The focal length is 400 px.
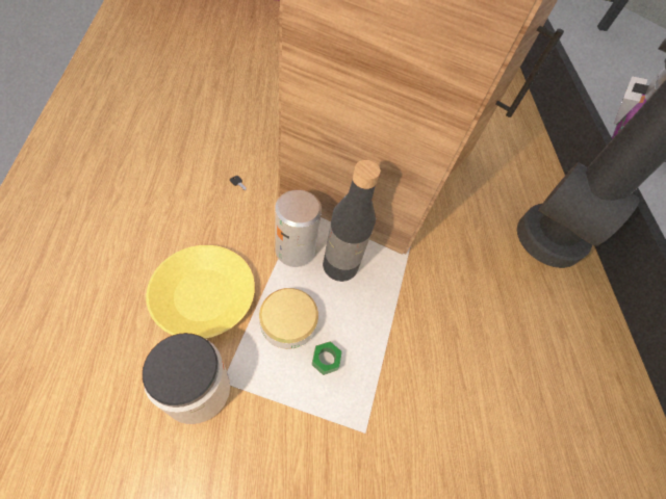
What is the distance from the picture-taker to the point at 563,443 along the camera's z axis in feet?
1.83

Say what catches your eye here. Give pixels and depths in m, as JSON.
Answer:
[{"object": "can", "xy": [297, 227], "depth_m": 0.550}, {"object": "jar", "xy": [186, 377], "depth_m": 0.434}, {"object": "bottle", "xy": [352, 225], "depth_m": 0.521}, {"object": "plate", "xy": [200, 291], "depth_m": 0.606}]

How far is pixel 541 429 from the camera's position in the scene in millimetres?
564

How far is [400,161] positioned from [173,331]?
0.39 m

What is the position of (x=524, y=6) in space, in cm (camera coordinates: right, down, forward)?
(16.4, -20.8, 34.2)

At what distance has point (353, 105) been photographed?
1.629 feet

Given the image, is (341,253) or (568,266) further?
(568,266)

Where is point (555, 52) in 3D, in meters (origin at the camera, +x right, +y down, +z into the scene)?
(0.502, -0.445, 0.902)

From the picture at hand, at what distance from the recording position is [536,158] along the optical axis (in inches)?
34.00

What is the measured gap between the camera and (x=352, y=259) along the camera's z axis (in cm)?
58.8

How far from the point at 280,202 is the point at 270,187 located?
18.1cm

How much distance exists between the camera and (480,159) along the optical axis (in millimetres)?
840

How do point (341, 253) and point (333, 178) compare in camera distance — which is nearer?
point (341, 253)

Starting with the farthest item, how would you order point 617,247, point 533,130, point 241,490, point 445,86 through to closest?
point 533,130 → point 617,247 → point 241,490 → point 445,86

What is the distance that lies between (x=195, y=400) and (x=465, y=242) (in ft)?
1.69

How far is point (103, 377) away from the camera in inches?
20.88

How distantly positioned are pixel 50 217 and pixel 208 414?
0.42m

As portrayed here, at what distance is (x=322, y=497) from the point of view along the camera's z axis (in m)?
0.49
